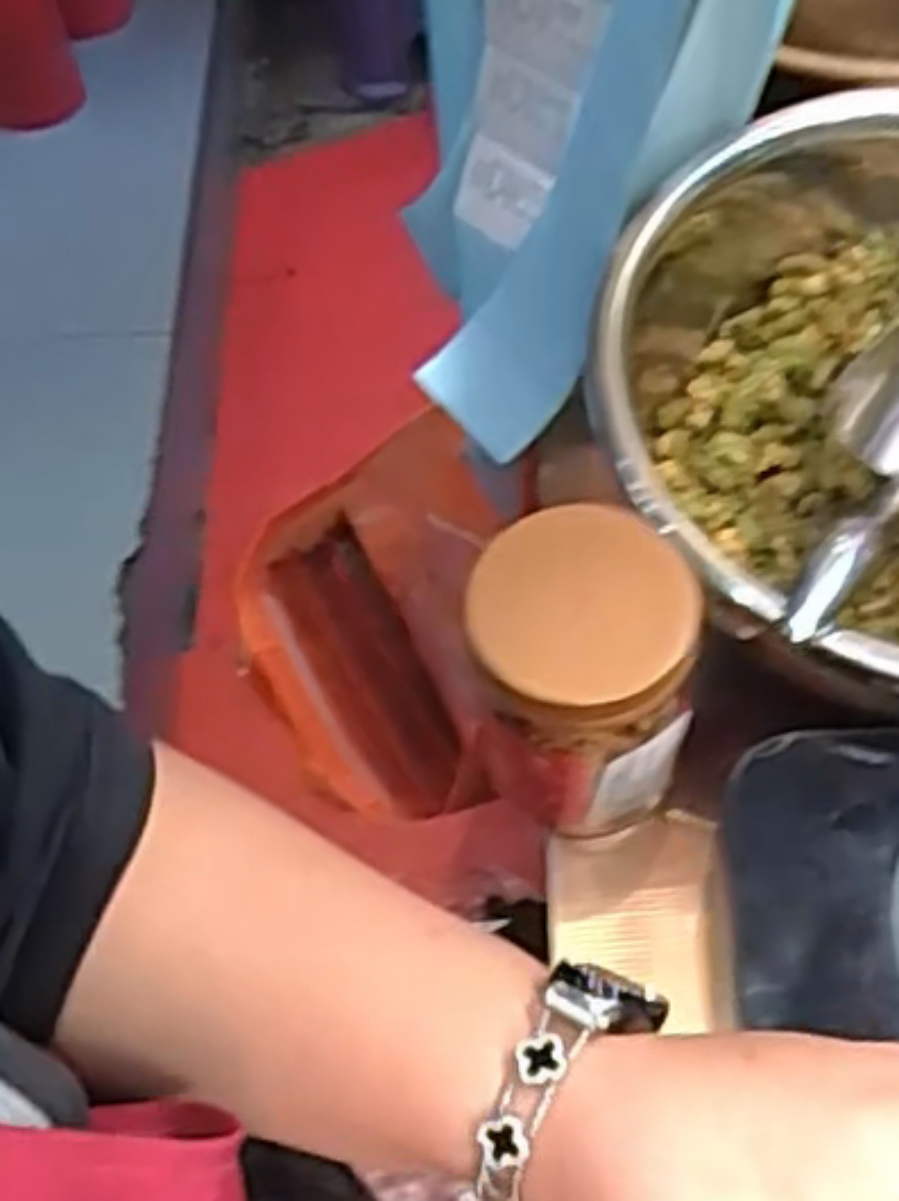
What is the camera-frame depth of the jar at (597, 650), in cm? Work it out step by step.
Edge pixels: (582, 502), (582, 838)
True size parallel to the image plane ≈ 12.4 cm
Size in the image = 838 - 502 = 336 px
Focal length ≈ 1350 px
Distance from the camera = focal length * true size / size in the image = 1350 * 12.4 / 336 = 49.8 cm
